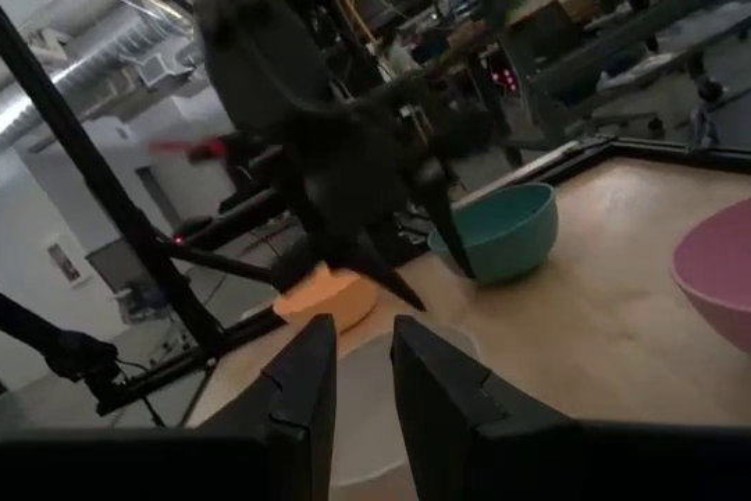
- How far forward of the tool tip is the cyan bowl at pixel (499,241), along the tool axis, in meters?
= 0.342
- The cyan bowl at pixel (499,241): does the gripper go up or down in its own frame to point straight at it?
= down
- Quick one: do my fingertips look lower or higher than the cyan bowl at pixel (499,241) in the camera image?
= lower
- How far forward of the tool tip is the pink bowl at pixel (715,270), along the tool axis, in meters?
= 0.173
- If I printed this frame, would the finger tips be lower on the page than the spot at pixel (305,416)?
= no
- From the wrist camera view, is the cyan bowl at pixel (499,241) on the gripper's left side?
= no
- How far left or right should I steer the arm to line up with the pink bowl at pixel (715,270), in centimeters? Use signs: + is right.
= +24.7
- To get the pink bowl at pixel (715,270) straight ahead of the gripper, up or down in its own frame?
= down
